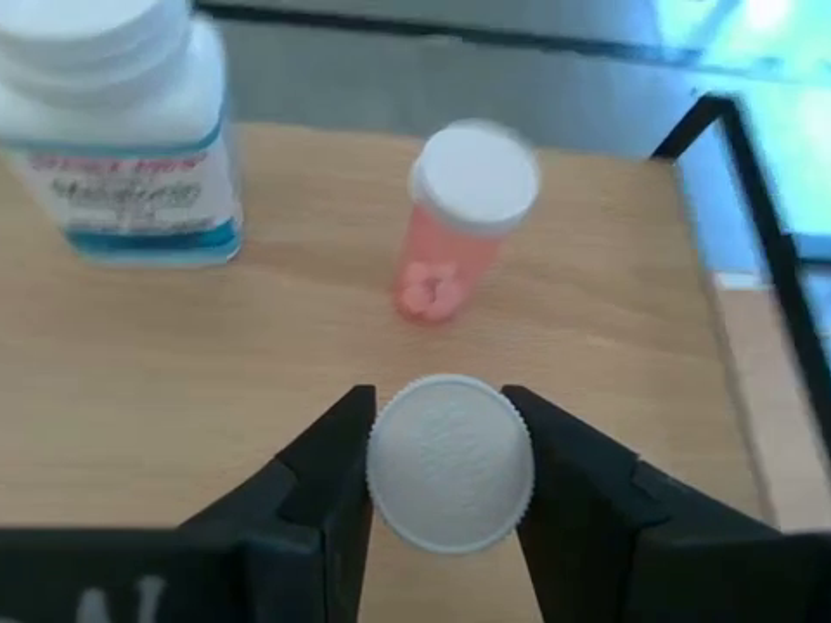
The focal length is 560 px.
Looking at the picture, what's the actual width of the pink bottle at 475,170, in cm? 2.4
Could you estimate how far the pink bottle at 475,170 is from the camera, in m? 0.120
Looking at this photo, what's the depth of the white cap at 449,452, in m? 0.089
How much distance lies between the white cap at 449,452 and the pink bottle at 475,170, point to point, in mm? 61
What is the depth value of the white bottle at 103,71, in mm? 108
